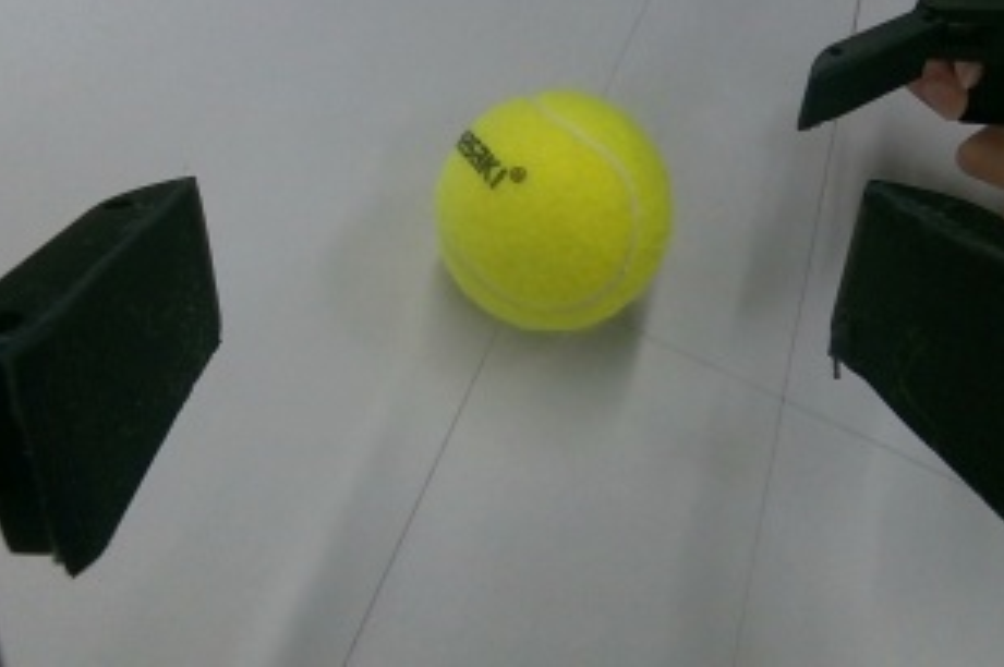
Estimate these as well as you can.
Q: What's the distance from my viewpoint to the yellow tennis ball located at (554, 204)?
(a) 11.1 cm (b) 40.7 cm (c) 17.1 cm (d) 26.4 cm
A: c
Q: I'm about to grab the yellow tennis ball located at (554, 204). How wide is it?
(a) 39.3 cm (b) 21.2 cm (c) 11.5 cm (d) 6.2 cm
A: d
